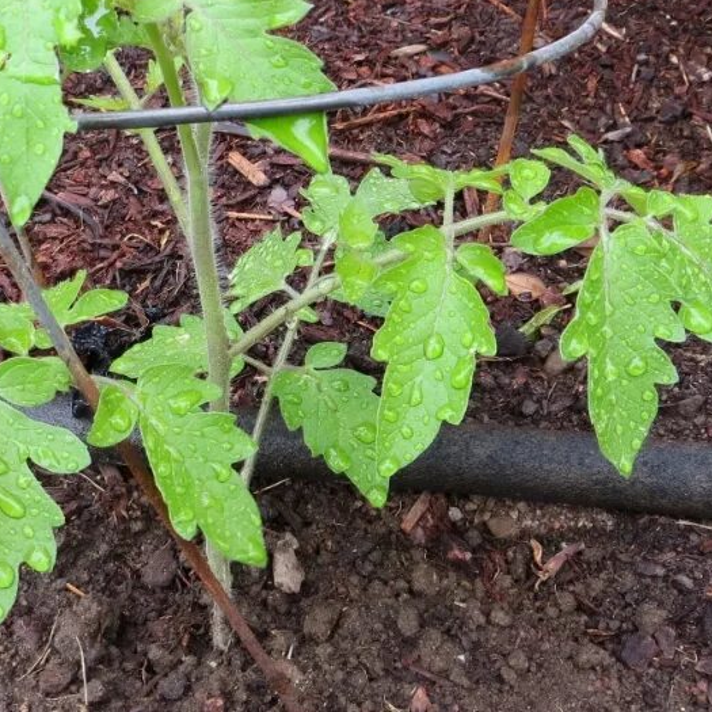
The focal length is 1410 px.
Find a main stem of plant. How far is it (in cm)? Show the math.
Position in the image: (204, 273)
Edges: (153, 26), (225, 646)
Span in the image = sqrt((225 - 153)^2 + (646 - 26)^2) = 624 px
Actual span: about 19.2 cm
Distance from the camera = focal length * actual span / span in the image = 1410 * 19.2 / 624 = 43.4 cm
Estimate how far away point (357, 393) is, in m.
0.494
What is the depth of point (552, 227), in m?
0.401
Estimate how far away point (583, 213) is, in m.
0.402
